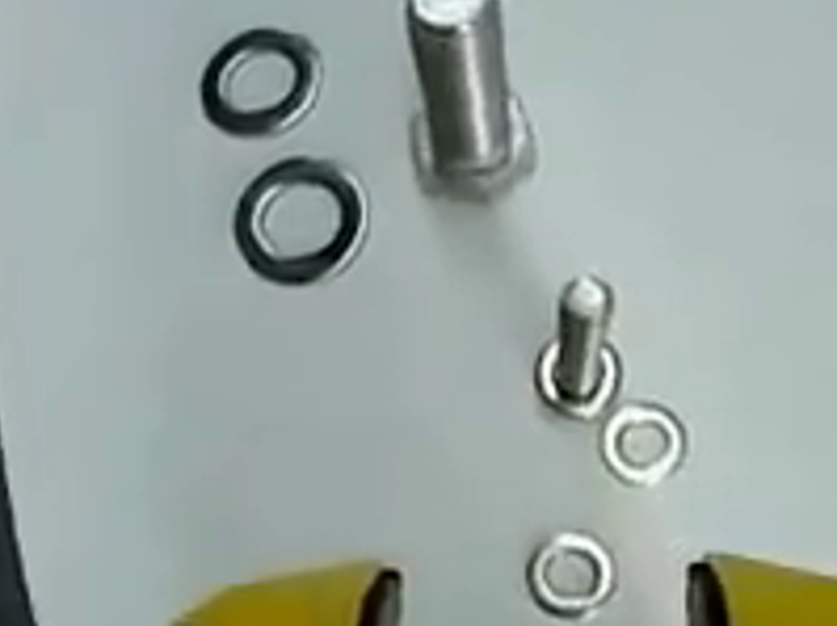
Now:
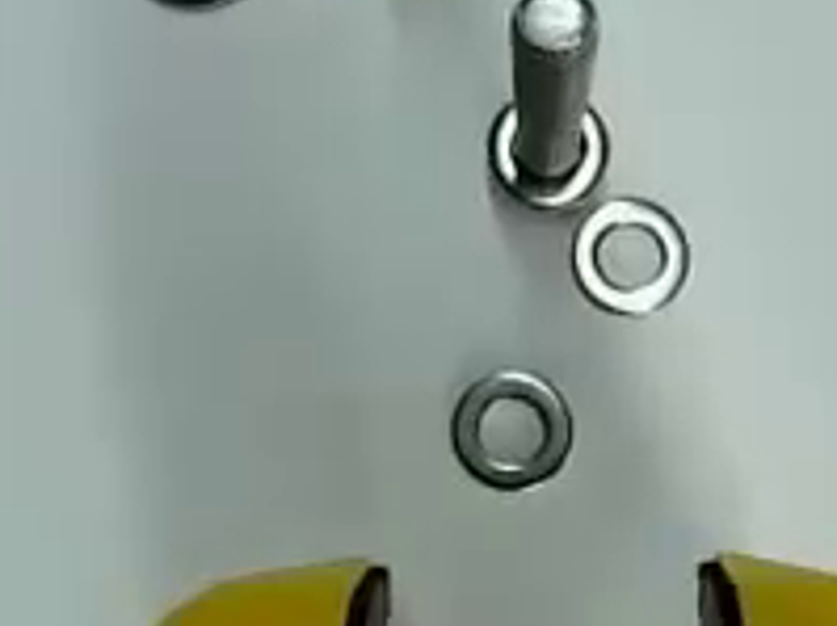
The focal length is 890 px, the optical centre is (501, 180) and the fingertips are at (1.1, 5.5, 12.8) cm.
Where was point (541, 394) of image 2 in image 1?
[589, 547]
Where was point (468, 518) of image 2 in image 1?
out of view
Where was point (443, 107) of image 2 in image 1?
[495, 346]
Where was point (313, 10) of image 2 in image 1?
[387, 281]
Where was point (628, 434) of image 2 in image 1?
[654, 572]
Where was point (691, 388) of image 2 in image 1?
[697, 532]
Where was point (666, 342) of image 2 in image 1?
[678, 498]
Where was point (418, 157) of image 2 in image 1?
[478, 385]
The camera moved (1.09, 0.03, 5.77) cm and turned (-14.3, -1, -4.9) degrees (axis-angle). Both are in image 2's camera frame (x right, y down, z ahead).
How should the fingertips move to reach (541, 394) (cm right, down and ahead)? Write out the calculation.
Match in image 1: (589, 547)
Lens distortion: too large to triangulate
Depth by eye ≈ 14.1 cm
Right of the camera = (x - centre x) · depth / focal length = (541 - 501) · 14.1 / 890 = 0.6 cm
Down from the camera = (y - centre y) · depth / focal length = (394 - 180) · 14.1 / 890 = 3.4 cm
From the fingertips = (right, down, depth) - fingertips = (0.6, 3.4, 14.1) - (1.1, 5.5, 12.8) = (-0.5, -2.1, 1.3) cm
Between the fingers? no
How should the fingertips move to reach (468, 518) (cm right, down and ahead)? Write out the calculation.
Match in image 1: out of view, so can't triangulate
Depth by eye ≈ 13.7 cm
Right of the camera ≈ -0.5 cm
Down from the camera ≈ 5.5 cm
From the fingertips = (right, down, depth) - fingertips = (-0.5, 5.5, 13.7) - (1.1, 5.5, 12.8) = (-1.6, 0.0, 0.9) cm
Between the fingers? maybe
